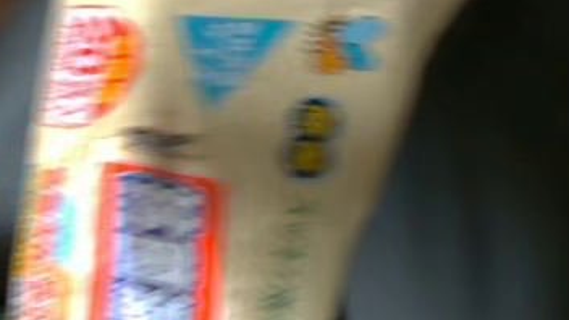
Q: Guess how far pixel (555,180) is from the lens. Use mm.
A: The camera is separated from pixel (555,180) by 172 millimeters.
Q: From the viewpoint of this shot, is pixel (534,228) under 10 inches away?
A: yes
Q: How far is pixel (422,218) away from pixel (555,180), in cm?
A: A string stretched from pixel (422,218) to pixel (555,180) would measure 3.9 centimeters.
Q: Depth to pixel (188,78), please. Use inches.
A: Measured from the camera, pixel (188,78) is 6.4 inches away.
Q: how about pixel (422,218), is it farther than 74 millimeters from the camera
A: yes
